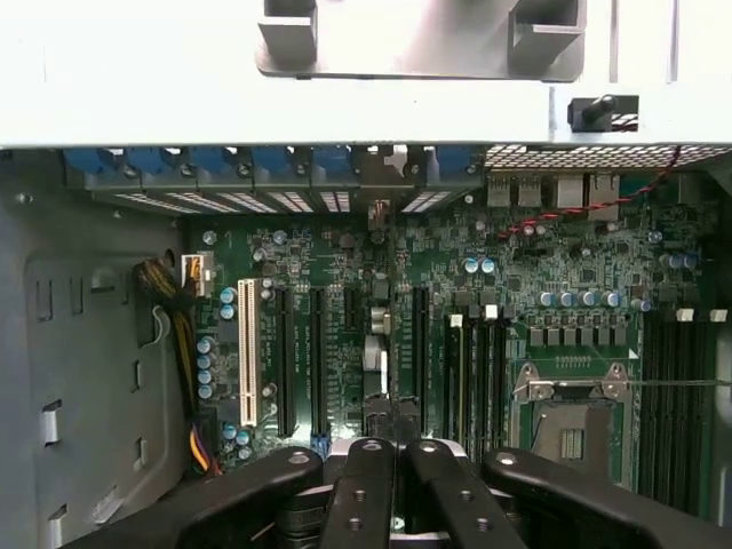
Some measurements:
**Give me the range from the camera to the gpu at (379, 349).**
24.9 centimetres.

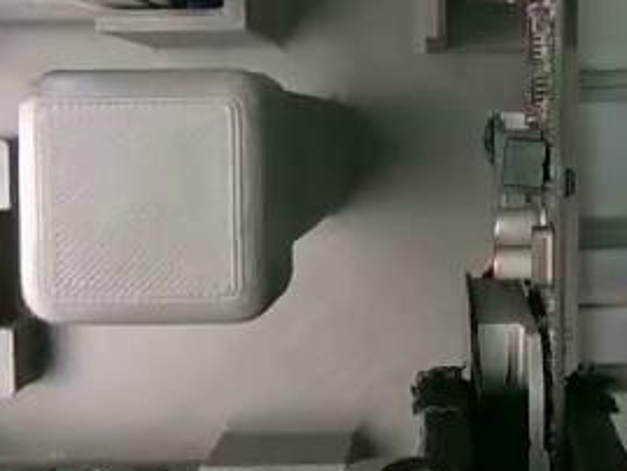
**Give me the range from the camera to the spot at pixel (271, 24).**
21.9 centimetres.

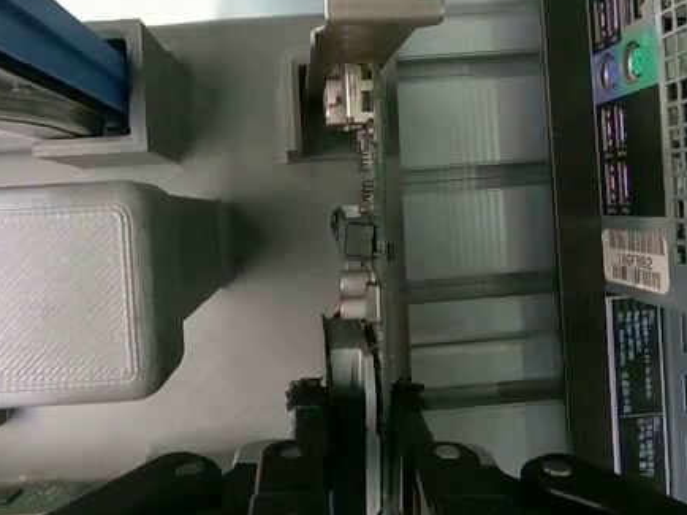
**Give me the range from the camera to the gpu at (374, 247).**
14.9 centimetres.

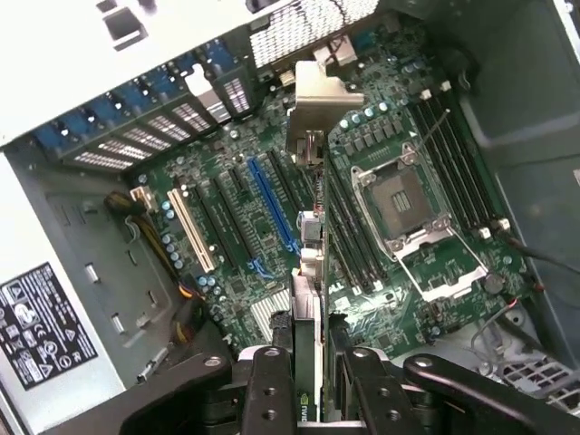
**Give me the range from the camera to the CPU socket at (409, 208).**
34.6 centimetres.

